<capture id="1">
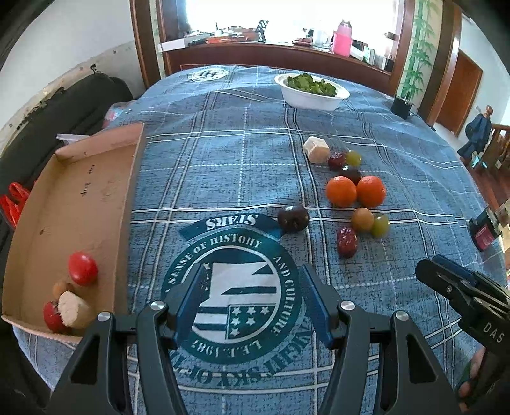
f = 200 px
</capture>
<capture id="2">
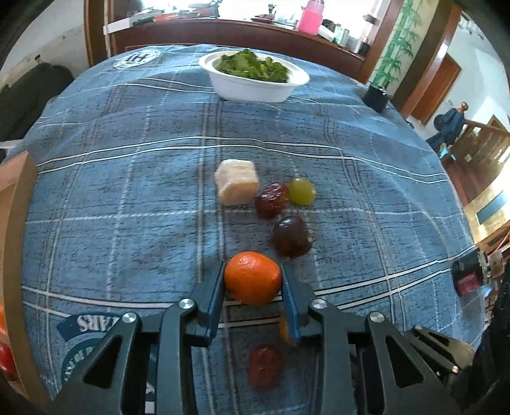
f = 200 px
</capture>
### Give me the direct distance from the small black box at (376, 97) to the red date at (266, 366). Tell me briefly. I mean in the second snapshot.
About 50.0 cm apart.

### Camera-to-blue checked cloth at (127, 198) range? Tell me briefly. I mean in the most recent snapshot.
Roughly 13.9 cm.

